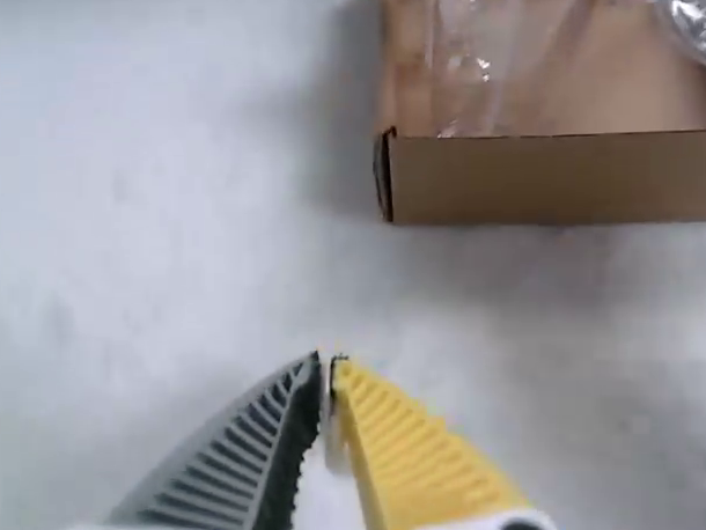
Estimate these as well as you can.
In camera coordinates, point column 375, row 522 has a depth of 8.6 cm.
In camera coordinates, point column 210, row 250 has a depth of 20.5 cm.
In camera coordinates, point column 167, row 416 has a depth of 17.5 cm.
